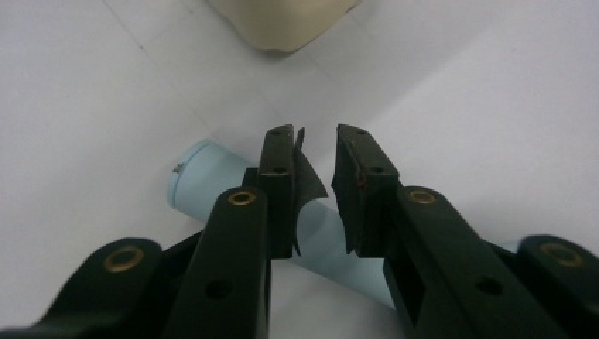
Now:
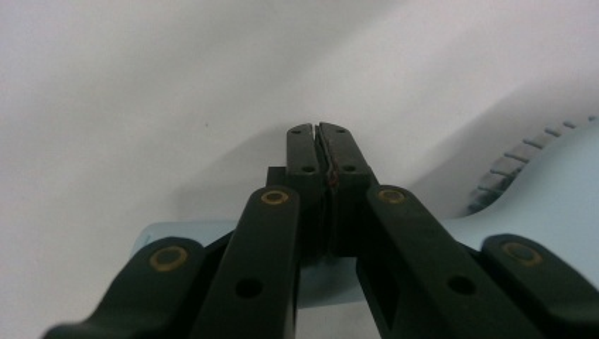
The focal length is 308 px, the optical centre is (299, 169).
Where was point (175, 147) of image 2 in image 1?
hidden
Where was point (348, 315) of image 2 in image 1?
out of view
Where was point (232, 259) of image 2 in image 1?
on the gripper
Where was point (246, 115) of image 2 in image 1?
hidden
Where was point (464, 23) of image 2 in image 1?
hidden
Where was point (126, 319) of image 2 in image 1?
on the gripper
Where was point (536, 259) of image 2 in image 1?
on the gripper
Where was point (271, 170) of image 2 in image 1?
on the gripper
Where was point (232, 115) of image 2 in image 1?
hidden
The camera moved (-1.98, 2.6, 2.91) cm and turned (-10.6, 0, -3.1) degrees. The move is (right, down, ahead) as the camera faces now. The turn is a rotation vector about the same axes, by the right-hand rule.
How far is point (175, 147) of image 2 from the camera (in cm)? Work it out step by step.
In image 1: hidden, so can't triangulate
Depth by eye: about 11.3 cm
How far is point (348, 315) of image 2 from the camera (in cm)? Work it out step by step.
In image 1: out of view, so can't triangulate
Depth by eye: about 11.5 cm
